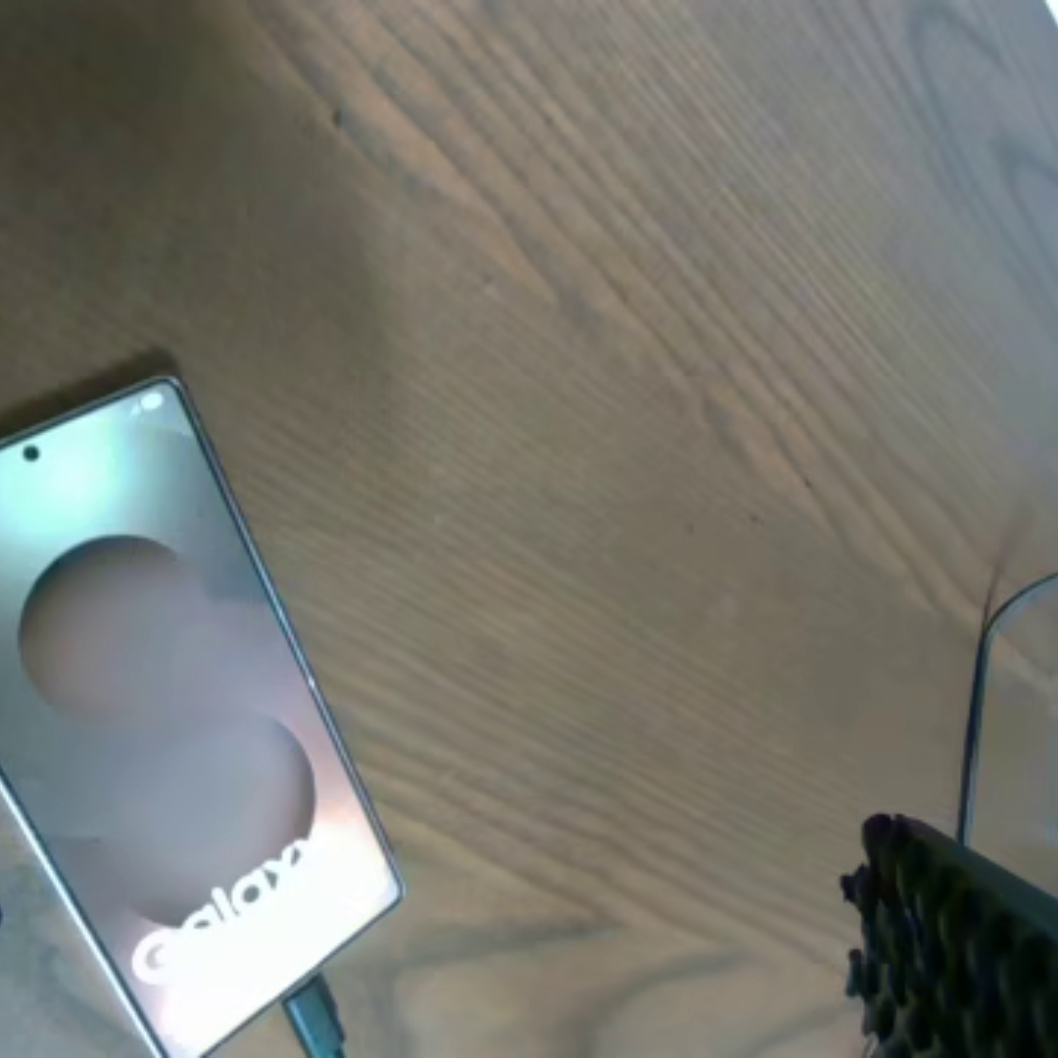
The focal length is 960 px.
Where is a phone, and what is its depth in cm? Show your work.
Location: (66, 556)
Edges: (4, 789), (301, 656)
Size in pixels = √((301 - 4)² + (789 - 656)²) = 325 px
Real size ≈ 7.7 cm
Distance from the camera = focal length × real size / size in pixels = 960 × 7.7 / 325 = 22.7 cm
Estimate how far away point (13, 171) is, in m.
0.22
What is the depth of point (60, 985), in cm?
23.1
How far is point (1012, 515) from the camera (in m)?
0.52
